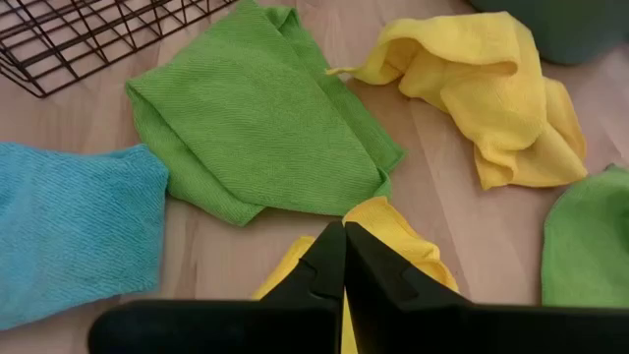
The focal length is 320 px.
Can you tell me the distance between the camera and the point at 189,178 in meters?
0.22

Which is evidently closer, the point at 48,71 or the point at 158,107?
the point at 158,107

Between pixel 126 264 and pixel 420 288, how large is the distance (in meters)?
0.17

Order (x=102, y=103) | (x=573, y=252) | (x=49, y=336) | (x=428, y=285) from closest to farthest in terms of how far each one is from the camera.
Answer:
(x=428, y=285)
(x=49, y=336)
(x=573, y=252)
(x=102, y=103)

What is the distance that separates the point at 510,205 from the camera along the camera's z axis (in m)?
0.25

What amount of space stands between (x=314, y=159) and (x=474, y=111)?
143 mm

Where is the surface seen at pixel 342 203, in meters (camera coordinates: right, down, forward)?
(0.019, 0.018, 0.231)

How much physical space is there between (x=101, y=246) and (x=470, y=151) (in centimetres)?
27.8

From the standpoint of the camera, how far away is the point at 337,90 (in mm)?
286

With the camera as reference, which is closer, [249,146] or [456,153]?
[249,146]

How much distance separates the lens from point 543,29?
0.31 metres

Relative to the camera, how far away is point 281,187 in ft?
0.72

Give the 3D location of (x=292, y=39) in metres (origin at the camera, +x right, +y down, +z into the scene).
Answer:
(-0.024, -0.138, 0.315)

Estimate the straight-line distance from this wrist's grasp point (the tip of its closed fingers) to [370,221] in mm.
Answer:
118

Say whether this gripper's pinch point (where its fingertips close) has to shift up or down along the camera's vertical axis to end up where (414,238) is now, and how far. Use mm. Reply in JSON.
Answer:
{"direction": "down", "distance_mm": 24}

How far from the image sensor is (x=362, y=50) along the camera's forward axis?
326mm

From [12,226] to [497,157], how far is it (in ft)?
1.07

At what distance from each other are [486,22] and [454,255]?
0.20 m

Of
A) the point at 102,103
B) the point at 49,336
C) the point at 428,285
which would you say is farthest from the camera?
the point at 102,103

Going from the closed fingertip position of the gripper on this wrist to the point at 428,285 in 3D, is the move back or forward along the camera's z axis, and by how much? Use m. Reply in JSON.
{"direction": "back", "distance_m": 0.045}

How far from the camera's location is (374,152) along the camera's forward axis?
0.26 meters

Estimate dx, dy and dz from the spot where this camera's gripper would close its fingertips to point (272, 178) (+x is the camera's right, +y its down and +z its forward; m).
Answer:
(-0.041, -0.019, 0.113)

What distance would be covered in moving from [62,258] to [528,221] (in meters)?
0.31

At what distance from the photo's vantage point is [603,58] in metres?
0.35

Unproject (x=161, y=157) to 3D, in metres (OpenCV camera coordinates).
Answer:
(-0.113, -0.015, 0.230)

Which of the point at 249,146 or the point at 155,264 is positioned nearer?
the point at 155,264

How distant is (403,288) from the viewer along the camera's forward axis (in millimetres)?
63
